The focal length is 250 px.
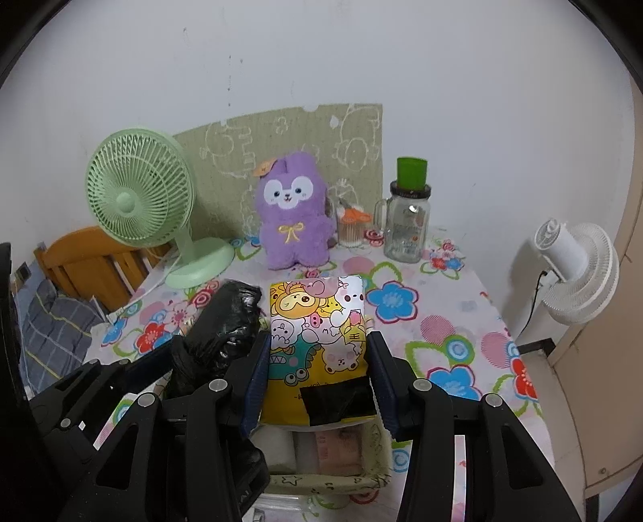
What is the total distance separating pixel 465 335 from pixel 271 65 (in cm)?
56.9

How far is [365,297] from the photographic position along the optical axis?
0.380 metres

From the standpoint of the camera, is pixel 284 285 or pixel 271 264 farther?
pixel 271 264

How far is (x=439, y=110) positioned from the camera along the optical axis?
14.83 inches

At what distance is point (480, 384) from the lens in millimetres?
235

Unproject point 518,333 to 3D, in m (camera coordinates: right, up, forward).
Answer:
(0.597, -0.175, 0.549)

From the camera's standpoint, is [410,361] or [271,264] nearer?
[410,361]

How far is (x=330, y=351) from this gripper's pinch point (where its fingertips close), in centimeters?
2.3

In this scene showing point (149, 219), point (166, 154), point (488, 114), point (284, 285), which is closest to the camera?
point (284, 285)

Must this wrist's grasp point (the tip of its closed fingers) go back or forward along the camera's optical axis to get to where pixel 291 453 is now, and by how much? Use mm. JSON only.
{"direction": "forward", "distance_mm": 60}

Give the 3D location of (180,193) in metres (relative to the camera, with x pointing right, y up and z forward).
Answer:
(-0.211, 0.124, 0.319)

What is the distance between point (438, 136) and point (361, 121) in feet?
0.543

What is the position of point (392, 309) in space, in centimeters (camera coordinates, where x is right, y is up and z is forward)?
(10.8, -5.1, 35.2)

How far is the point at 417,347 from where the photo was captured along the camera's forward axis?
0.970 feet

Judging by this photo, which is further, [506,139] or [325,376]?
[506,139]

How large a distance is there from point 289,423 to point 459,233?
0.601m

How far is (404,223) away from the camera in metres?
0.392

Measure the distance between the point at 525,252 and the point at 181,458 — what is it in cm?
84.6

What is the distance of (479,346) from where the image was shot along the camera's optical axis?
0.913ft

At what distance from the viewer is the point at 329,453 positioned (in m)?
0.189

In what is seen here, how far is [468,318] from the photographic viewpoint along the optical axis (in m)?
0.318

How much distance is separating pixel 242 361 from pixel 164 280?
1.596 feet

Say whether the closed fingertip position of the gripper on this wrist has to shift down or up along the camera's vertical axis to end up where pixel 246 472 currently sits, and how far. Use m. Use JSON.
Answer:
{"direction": "down", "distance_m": 0.032}

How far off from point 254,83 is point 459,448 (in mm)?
642

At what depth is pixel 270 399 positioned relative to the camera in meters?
0.098

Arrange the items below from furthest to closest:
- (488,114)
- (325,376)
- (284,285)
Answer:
(488,114), (284,285), (325,376)

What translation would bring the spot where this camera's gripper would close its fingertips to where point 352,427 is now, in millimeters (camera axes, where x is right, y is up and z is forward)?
(31, -113, 80)
